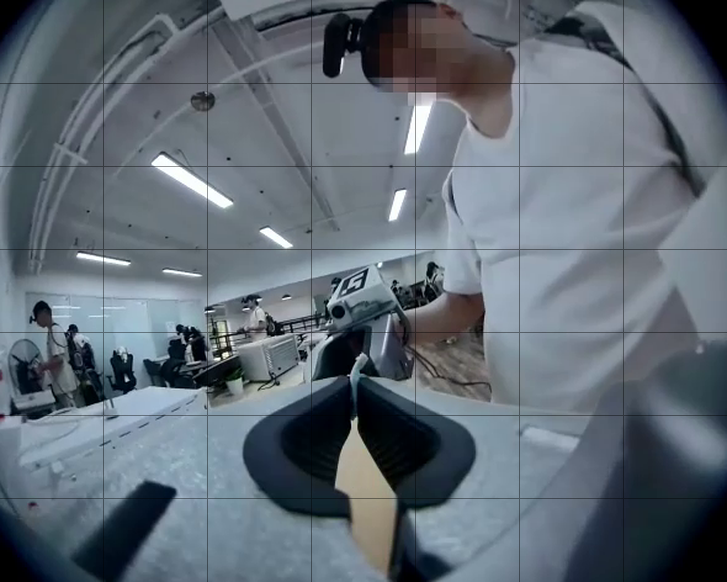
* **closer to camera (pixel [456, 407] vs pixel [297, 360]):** pixel [456, 407]
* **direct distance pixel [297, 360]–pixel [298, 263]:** 4.12 m
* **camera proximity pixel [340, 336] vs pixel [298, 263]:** pixel [340, 336]
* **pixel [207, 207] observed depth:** 2.82 m
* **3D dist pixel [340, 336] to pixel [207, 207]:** 4.39 m
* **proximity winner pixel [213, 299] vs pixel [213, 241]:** pixel [213, 241]
